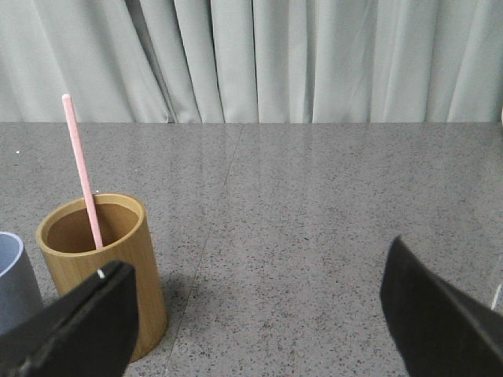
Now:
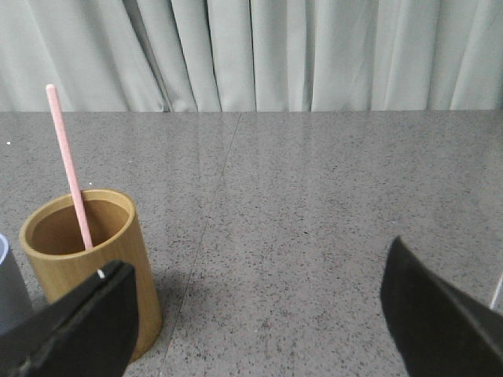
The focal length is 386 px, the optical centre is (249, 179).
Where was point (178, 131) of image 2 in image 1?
[182, 141]
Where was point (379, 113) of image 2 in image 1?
[378, 125]
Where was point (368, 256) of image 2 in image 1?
[367, 261]
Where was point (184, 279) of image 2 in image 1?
[188, 282]
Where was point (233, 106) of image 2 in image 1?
[236, 118]
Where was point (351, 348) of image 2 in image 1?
[349, 347]
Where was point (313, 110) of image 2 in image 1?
[314, 122]
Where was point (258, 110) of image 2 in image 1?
[261, 121]
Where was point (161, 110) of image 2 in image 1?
[166, 121]
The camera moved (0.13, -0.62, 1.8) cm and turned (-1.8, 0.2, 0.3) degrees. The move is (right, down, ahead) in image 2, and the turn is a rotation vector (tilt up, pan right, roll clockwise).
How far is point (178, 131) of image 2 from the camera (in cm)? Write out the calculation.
Same point in image 1: (182, 141)
Lens distortion: small
With the camera's turn undone = (182, 141) rotated by (1.8, -0.2, -0.3) degrees = (180, 129)
Disparity in x = 180 - 178 = 2 px, too small to triangulate
Depth ~ 71.0 cm
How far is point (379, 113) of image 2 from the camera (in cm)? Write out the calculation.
Same point in image 1: (378, 125)
Lens distortion: small
With the camera's turn undone = (378, 125) rotated by (1.8, -0.2, -0.3) degrees = (377, 112)
Disparity in x = 377 - 379 = -2 px, too small to triangulate
Depth ~ 73.3 cm
